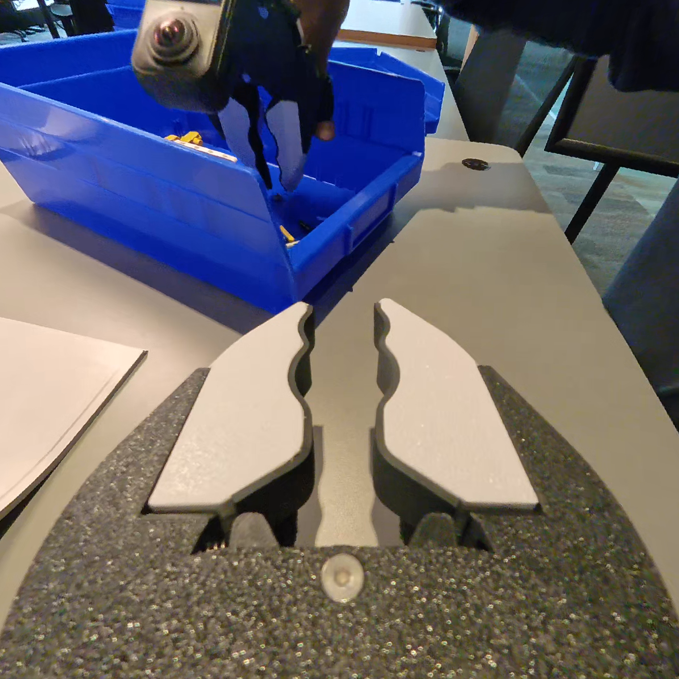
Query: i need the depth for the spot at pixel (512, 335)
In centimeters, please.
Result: Approx. 24.4 cm.
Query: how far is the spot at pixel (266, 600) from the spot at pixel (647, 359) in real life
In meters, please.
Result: Approx. 0.280 m.
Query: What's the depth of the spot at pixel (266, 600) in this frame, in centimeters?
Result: Approx. 4.8 cm.
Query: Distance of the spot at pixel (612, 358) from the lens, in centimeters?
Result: Approx. 23.5 cm.
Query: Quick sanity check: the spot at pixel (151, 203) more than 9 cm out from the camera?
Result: Yes.
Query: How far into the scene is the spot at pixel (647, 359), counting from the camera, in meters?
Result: Approx. 0.231 m.
